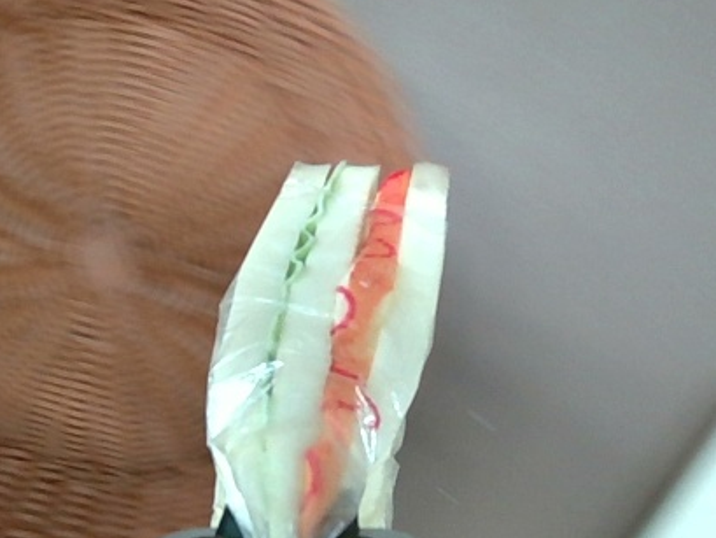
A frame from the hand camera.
Is distance camera to the surface at (494, 109) smaller than 30 in? yes
Taking 8 in as the threshold, is the basket at (16, 239) beyond it from the camera? yes
